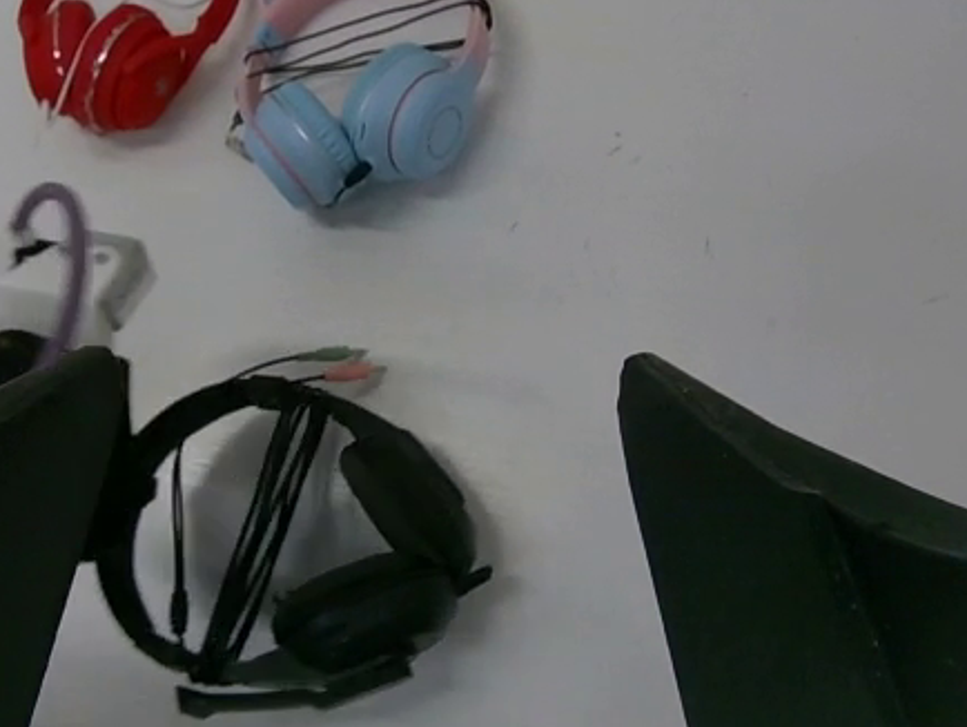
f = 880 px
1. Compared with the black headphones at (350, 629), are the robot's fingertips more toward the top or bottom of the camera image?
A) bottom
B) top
B
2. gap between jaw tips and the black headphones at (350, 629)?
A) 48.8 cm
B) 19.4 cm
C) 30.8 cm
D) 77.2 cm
C
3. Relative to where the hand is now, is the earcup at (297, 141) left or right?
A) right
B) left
B
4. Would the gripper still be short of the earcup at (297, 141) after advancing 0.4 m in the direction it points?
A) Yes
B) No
B
